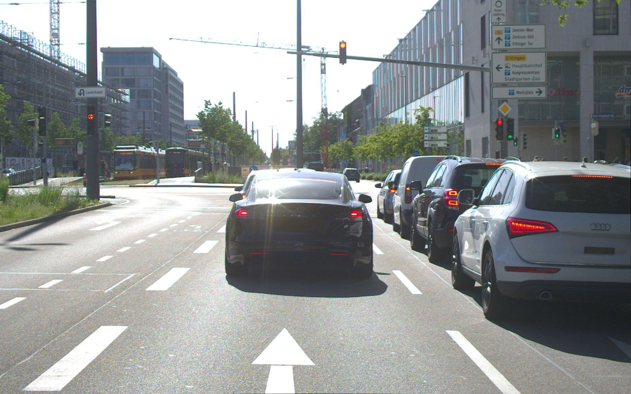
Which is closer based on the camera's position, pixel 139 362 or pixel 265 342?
pixel 139 362

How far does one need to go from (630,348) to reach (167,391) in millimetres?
4452

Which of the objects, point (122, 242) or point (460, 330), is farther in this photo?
point (122, 242)

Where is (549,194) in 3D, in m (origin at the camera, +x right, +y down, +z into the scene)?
(2.43, 0.02, 11.58)

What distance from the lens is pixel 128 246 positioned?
2038 centimetres

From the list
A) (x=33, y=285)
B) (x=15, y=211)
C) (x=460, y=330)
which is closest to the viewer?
(x=460, y=330)

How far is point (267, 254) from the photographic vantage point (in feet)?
47.2

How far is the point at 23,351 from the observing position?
905cm

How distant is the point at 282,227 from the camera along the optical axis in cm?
1448

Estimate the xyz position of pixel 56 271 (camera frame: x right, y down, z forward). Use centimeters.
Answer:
(-357, 108, 1568)

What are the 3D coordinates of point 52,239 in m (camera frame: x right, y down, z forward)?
(-4.99, 0.89, 21.55)

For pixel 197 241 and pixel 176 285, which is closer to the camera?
pixel 176 285

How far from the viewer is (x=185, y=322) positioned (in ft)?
35.1

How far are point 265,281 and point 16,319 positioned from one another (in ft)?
14.4

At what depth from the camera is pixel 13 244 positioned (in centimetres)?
2033

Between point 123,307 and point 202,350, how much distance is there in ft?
8.72

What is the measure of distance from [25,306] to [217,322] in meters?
2.22

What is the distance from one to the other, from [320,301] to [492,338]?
288cm

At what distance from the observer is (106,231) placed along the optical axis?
24039 millimetres

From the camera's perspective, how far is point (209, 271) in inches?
630

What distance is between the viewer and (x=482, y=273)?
12.5m

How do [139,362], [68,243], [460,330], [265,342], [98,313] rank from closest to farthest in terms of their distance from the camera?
[139,362]
[265,342]
[460,330]
[98,313]
[68,243]

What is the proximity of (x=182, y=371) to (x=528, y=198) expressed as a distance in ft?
14.3
